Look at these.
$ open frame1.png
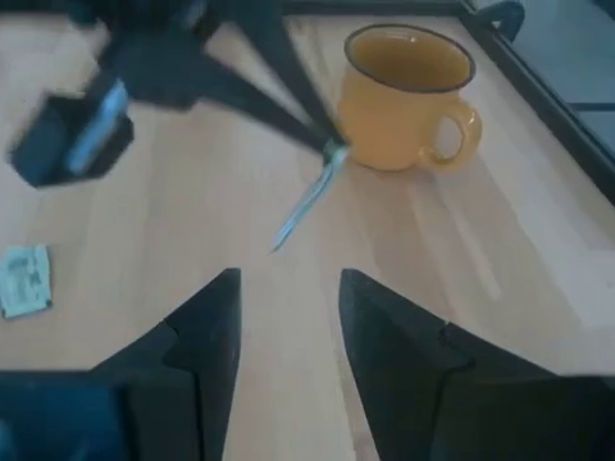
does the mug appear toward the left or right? Right.
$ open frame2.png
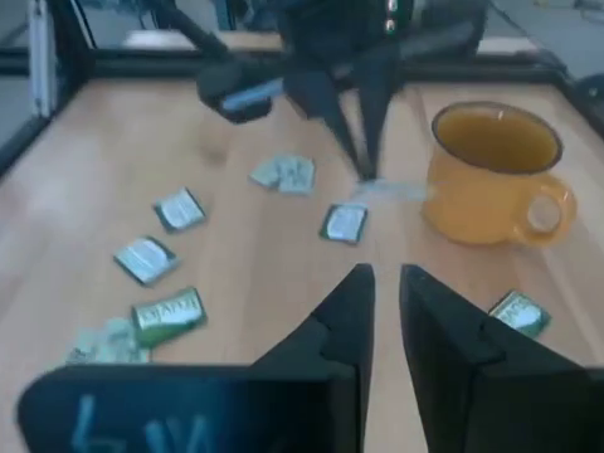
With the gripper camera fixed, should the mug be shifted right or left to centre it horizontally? Left.
